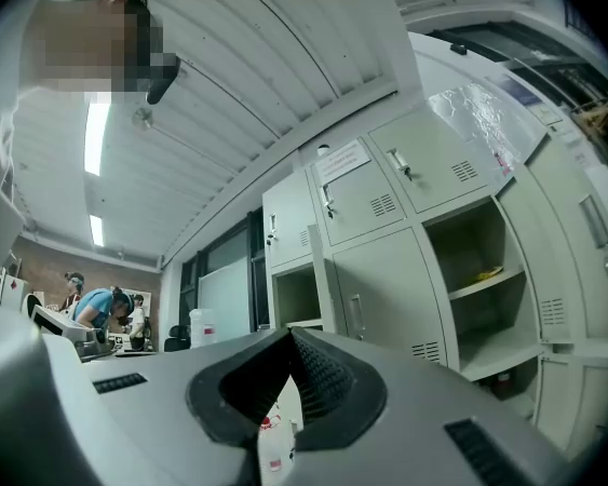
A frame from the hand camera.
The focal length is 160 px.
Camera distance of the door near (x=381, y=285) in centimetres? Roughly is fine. 44
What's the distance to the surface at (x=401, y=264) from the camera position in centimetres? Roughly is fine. 43
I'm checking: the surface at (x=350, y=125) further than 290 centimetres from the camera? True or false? False
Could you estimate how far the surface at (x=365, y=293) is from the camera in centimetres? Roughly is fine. 46
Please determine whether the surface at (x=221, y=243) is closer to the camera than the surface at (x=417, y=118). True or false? False
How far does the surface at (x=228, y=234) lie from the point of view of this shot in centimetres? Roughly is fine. 254
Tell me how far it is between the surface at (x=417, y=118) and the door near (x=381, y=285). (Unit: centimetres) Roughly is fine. 66
